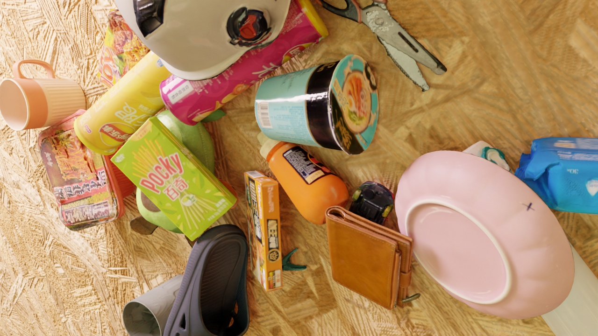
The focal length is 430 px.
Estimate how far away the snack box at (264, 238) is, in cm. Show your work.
Endpoints: (261, 173), (268, 290)
Real size ≈ 16.3 cm
Size in pixels = sqrt((268 - 261)^2 + (290 - 173)^2) = 117 px
Distance from the camera = focal length * real size / size in pixels = 430 * 16.3 / 117 = 59.9 cm
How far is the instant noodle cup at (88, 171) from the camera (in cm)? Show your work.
Endpoints: (56, 123), (109, 221)
Real size ≈ 19.1 cm
Size in pixels = sqrt((109 - 56)^2 + (221 - 123)^2) = 111 px
Distance from the camera = focal length * real size / size in pixels = 430 * 19.1 / 111 = 74.0 cm
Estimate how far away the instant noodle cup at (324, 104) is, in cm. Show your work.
Endpoints: (254, 104), (379, 104)
Real size ≈ 14.7 cm
Size in pixels = 379 - 254 = 125 px
Distance from the camera = focal length * real size / size in pixels = 430 * 14.7 / 125 = 50.6 cm
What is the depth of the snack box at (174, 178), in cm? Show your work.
Endpoints: (130, 136), (215, 221)
Real size ≈ 16.1 cm
Size in pixels = sqrt((215 - 130)^2 + (221 - 136)^2) = 120 px
Distance from the camera = focal length * real size / size in pixels = 430 * 16.1 / 120 = 57.7 cm
